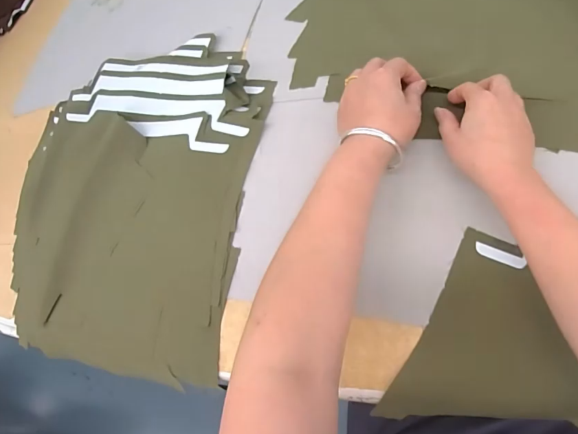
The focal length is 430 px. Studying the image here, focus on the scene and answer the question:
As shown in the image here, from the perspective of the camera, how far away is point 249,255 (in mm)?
433

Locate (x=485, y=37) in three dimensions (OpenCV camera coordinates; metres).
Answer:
(0.208, -0.214, 0.418)

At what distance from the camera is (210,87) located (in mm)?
504

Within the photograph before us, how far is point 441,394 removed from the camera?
338 millimetres

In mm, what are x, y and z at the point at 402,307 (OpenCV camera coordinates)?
(101, 81, 363)

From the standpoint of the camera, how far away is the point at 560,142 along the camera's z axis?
1.190 feet

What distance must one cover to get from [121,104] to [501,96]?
463 mm

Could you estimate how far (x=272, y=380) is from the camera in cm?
23.6

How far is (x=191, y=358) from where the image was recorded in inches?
16.43

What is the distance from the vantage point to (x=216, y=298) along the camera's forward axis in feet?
1.40

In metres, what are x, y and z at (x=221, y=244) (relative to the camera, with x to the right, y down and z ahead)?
(-0.071, 0.027, 0.442)

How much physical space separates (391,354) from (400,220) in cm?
12.5

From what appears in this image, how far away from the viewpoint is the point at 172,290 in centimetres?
44.3

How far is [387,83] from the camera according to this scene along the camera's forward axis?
0.36m
